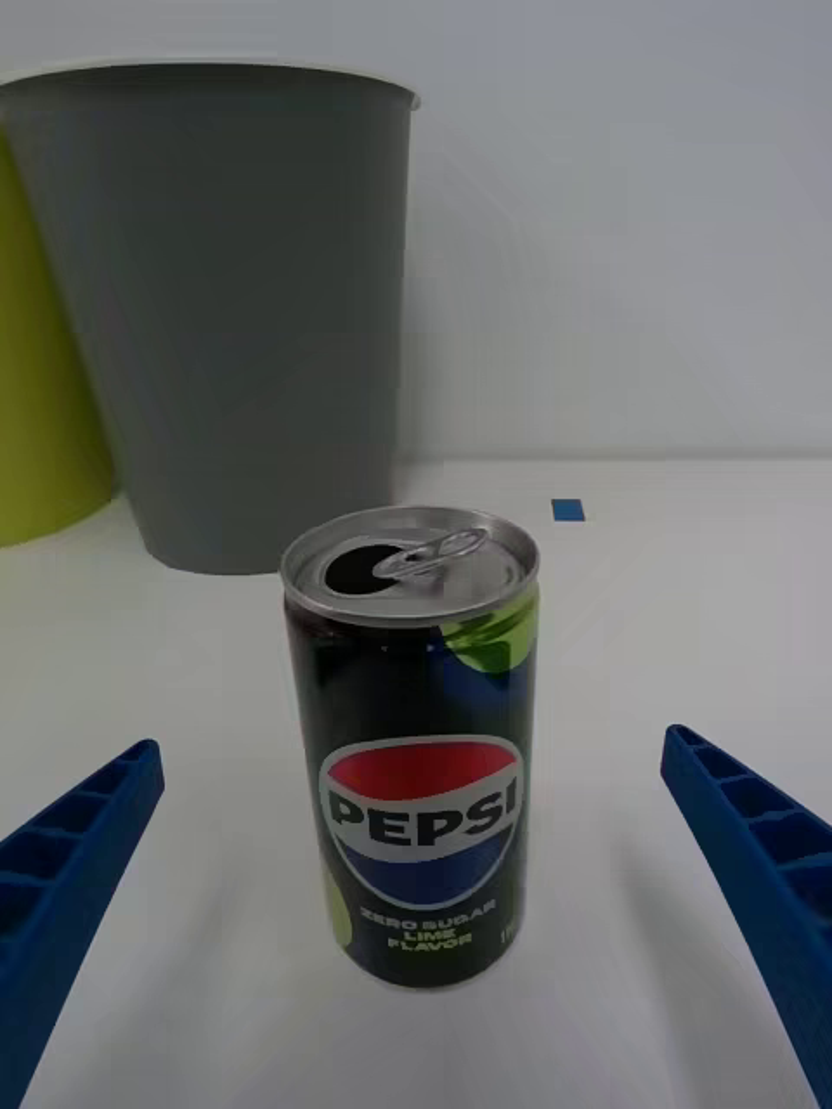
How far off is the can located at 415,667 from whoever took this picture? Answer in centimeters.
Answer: It's about 11.8 centimeters away.
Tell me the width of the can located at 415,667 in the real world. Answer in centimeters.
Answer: Around 4.7 centimeters across.
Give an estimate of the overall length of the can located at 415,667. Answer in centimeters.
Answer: Probably 11.1 centimeters.
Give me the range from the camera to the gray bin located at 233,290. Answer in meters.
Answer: I'd say 0.296 meters.
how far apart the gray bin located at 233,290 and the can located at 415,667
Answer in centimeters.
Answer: They're about 23.7 centimeters apart.
